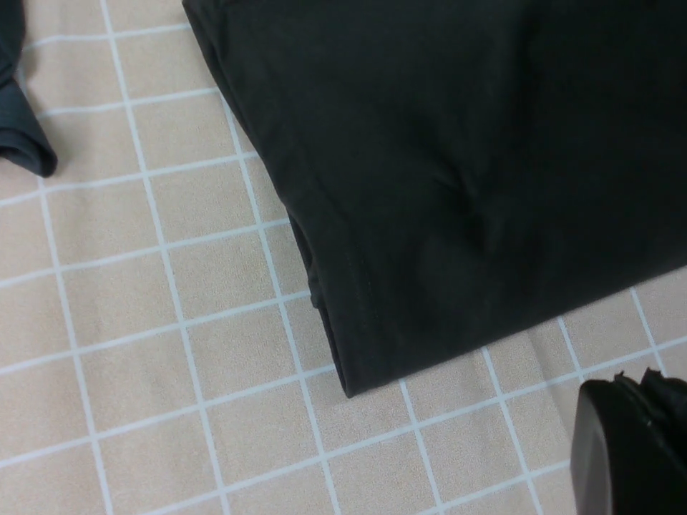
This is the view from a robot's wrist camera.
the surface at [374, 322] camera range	31.0 cm.
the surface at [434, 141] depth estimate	34.7 cm.
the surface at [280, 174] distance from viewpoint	33.1 cm.
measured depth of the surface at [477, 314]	31.8 cm.
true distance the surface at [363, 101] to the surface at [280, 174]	6.3 cm.
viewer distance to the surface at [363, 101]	35.0 cm.
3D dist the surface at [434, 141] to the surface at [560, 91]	8.8 cm.
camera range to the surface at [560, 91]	37.2 cm.
